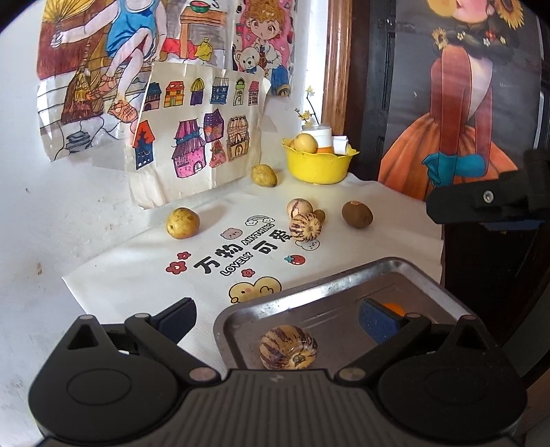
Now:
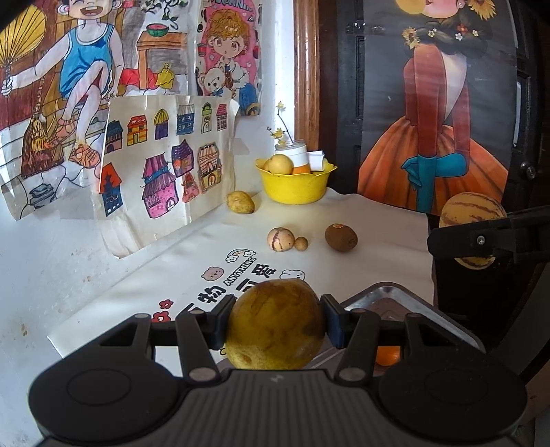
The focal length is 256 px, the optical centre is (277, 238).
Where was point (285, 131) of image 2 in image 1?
[313, 114]
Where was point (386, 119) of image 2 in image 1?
[410, 114]
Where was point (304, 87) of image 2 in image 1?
[333, 74]
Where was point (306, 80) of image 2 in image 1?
[336, 68]
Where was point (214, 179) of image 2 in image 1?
[241, 150]
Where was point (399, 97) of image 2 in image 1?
[425, 95]
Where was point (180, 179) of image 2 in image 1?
[210, 145]
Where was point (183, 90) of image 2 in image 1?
[219, 64]
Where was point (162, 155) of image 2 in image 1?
[194, 120]
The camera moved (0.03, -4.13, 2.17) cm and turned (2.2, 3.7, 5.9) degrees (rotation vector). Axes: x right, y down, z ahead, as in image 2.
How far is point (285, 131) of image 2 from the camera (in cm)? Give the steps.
In image 1: (313, 114)
Lens distortion: too large to triangulate
Estimated depth ≈ 68.3 cm
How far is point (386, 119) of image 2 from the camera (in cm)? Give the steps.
In image 1: (410, 114)
Lens distortion: too large to triangulate
Estimated depth ≈ 78.5 cm
